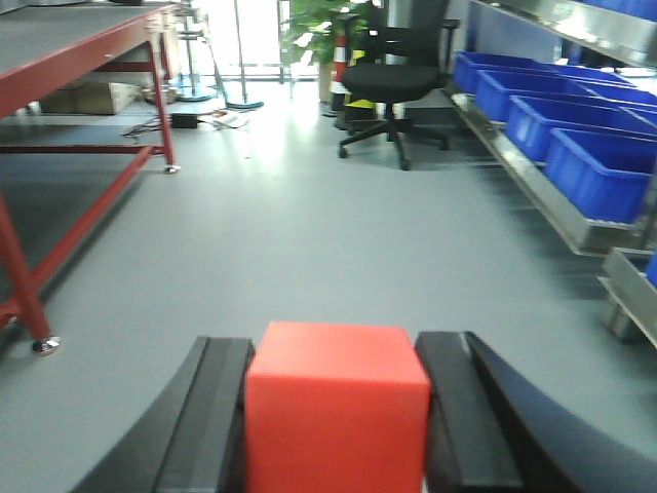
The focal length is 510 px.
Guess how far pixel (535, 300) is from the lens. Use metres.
1.719
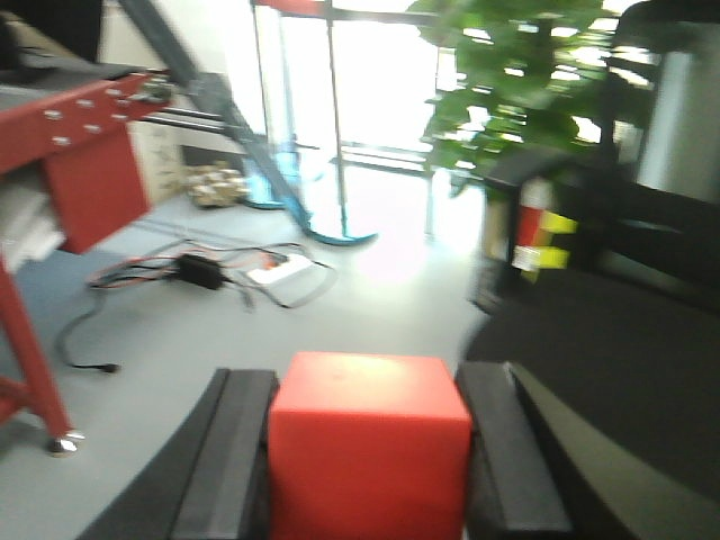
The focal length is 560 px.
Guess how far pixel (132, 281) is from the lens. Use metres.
1.895
